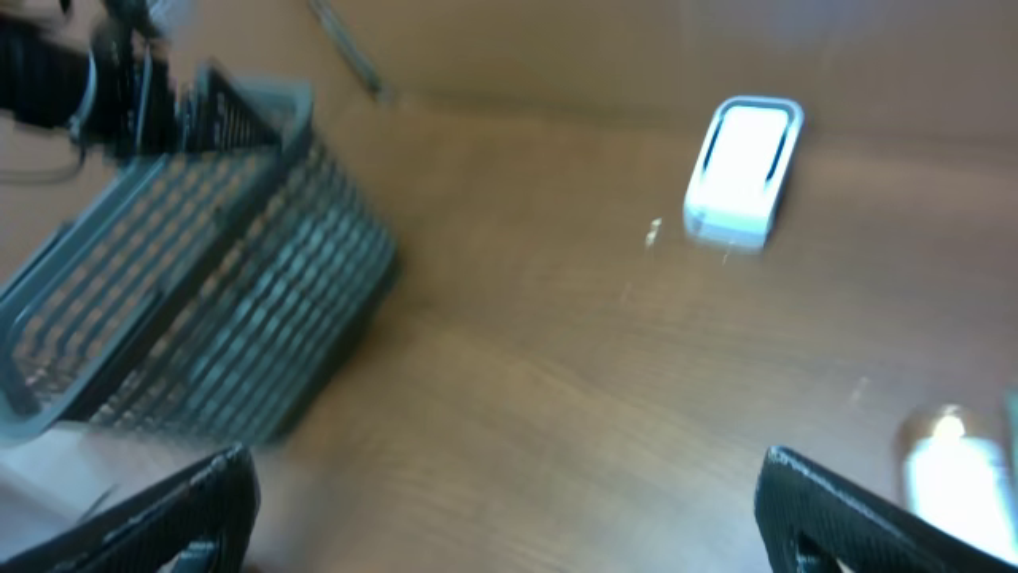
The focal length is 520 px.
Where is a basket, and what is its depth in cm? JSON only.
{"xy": [188, 304], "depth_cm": 49.8}
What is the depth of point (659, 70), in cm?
65.8
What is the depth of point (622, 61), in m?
0.675
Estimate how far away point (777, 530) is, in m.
0.088
